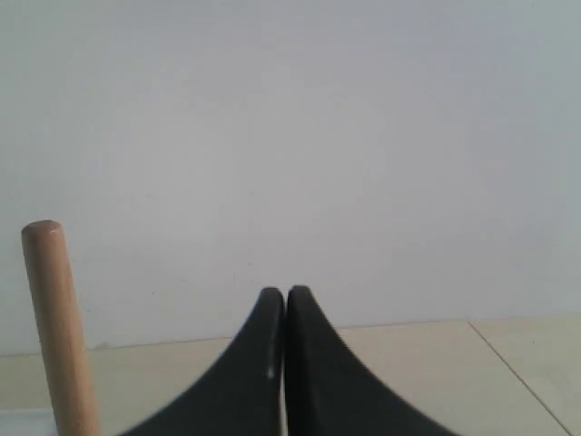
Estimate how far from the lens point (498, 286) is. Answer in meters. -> 0.729 m.
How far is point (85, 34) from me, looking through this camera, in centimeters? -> 57.2 cm or so.
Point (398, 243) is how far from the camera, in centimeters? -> That's 69.3 cm.
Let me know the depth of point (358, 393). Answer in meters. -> I'd estimate 0.070 m.
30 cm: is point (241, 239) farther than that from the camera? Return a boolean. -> true
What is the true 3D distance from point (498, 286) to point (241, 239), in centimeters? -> The distance is about 42.3 cm.
